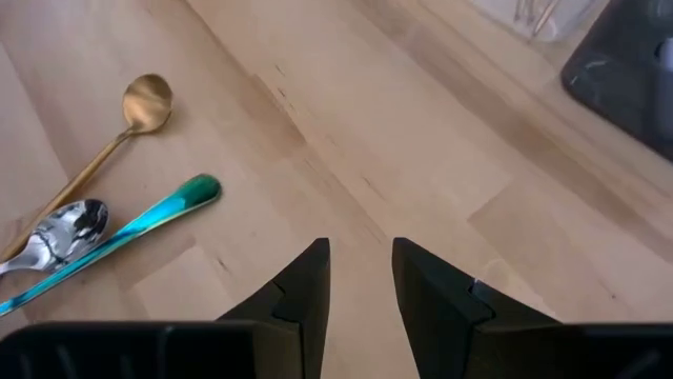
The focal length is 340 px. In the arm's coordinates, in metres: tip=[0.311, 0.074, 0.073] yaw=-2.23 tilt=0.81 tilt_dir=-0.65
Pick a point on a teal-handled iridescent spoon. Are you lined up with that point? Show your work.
Teal-handled iridescent spoon: at (138, 227)
Where the gripper would land, going straight down: (353, 296)
Error right in the picture ≈ -0.122 m
Error up in the picture ≈ 0.035 m
Picture right, in the arm's axes = (cos(yaw), sin(yaw)) = (cos(-2.23), sin(-2.23)) = (-0.612, -0.790)
Picture up, in the arm's axes = (-sin(yaw), cos(yaw)) = (0.790, -0.612)
Move = error right · picture right + error up · picture up = -0.122 · (-0.612, -0.790) + 0.035 · (0.790, -0.612) = (0.102, 0.075) m
Target = tip + move = (0.311, 0.074) + (0.102, 0.075) = (0.413, 0.149) m
Distance to move = √(0.102² + 0.075²) = 0.127 m
Lined up (within 0.02 m)? 0.127 ≥ 0.02, so no
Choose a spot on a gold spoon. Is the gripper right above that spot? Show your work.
Gold spoon: at (129, 116)
Where the gripper would land, going straight down: (353, 296)
Error right in the picture ≈ -0.149 m
Error up in the picture ≈ 0.114 m
Picture right, in the arm's axes = (cos(yaw), sin(yaw)) = (cos(-2.23), sin(-2.23)) = (-0.612, -0.790)
Picture up, in the arm's axes = (-sin(yaw), cos(yaw)) = (0.790, -0.612)
Move = error right · picture right + error up · picture up = -0.149 · (-0.612, -0.790) + 0.114 · (0.790, -0.612) = (0.181, 0.048) m
Target = tip + move = (0.311, 0.074) + (0.181, 0.048) = (0.492, 0.122) m
Distance to move = √(0.181² + 0.048²) = 0.187 m
Lined up (within 0.02 m)? 0.187 ≥ 0.02, so no
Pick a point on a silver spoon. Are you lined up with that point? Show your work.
Silver spoon: at (63, 227)
Where the gripper would land, going straight down: (353, 296)
Error right in the picture ≈ -0.159 m
Error up in the picture ≈ 0.032 m
Picture right, in the arm's axes = (cos(yaw), sin(yaw)) = (cos(-2.23), sin(-2.23)) = (-0.612, -0.790)
Picture up, in the arm's axes = (-sin(yaw), cos(yaw)) = (0.790, -0.612)
Move = error right · picture right + error up · picture up = -0.159 · (-0.612, -0.790) + 0.032 · (0.790, -0.612) = (0.123, 0.106) m
Target = tip + move = (0.311, 0.074) + (0.123, 0.106) = (0.434, 0.180) m
Distance to move = √(0.123² + 0.106²) = 0.162 m
Lined up (within 0.02 m)? 0.162 ≥ 0.02, so no
